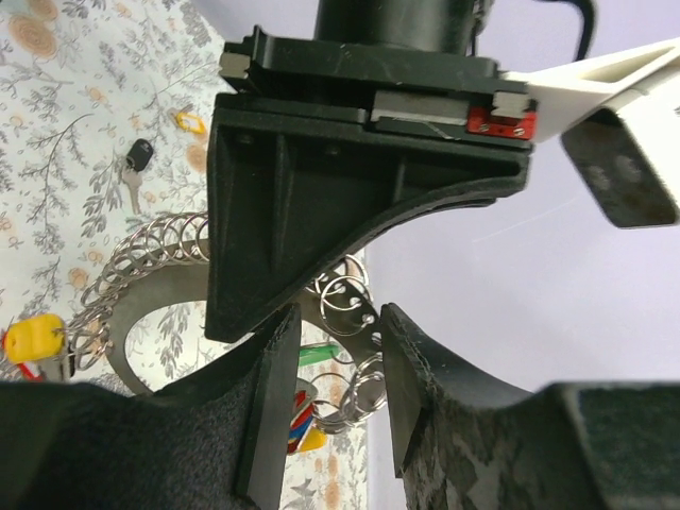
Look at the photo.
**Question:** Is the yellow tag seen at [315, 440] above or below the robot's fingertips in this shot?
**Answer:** Below

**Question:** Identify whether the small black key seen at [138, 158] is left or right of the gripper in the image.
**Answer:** Left

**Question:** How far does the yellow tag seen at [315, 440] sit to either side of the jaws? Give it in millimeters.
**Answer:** Left by 11 millimeters

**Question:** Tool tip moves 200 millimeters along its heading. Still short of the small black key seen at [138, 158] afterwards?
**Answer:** Yes

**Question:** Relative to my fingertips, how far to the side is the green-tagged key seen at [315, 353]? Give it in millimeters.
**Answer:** Left by 11 millimeters

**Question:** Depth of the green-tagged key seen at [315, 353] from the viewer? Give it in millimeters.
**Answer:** 164 millimeters

